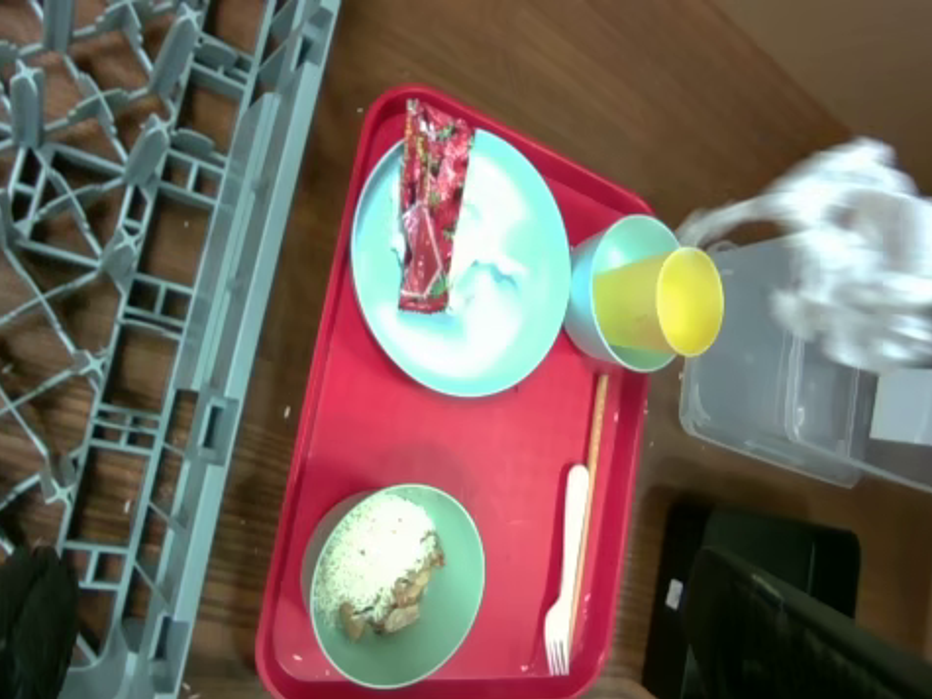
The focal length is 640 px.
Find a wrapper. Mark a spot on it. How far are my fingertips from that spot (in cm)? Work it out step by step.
Where the fingertips would meet: pixel (377, 580), depth ~ 9.5 cm
Wrapper: pixel (432, 207), depth ~ 41.4 cm
Forward = object depth - fingertip depth = 41.4 - 9.5 = 31.9 cm
Right of the fingertips ~ 3.2 cm
Down from the fingertips ~ -13.0 cm
Total distance = sqrt(forward**2 + right**2 + down**2) = sqrt(31.9**2 + 3.2**2 + (-13.0)**2) = 34.6 cm
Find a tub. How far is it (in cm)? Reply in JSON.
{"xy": [791, 425], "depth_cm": 64.0}
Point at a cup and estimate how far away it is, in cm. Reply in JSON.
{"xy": [675, 301], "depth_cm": 43.9}
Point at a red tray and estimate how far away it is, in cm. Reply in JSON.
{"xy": [340, 452], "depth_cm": 41.1}
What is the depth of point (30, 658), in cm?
8.4
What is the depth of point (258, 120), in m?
0.331
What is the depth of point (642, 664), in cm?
55.0
